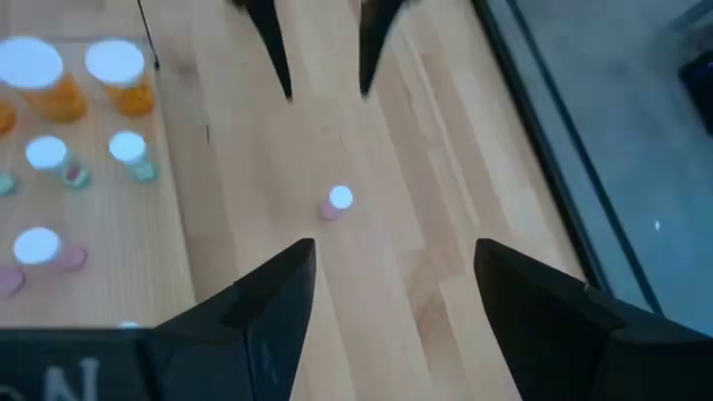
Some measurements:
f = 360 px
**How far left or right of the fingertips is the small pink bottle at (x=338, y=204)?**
Should be 33 mm left.

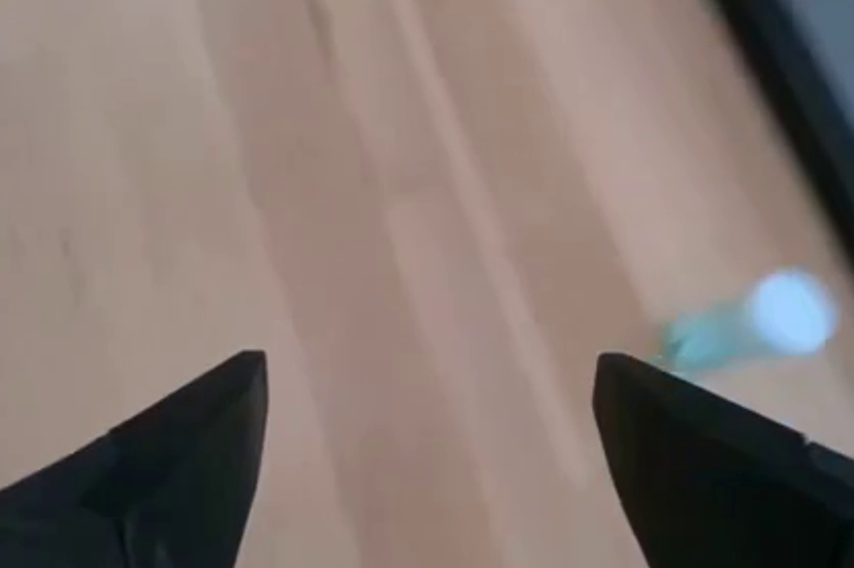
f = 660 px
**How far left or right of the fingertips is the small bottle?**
Should be 122 mm right.

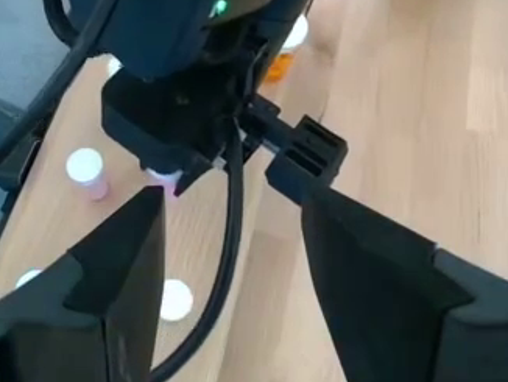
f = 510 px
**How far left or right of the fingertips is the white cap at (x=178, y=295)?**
Should be 24 mm left.

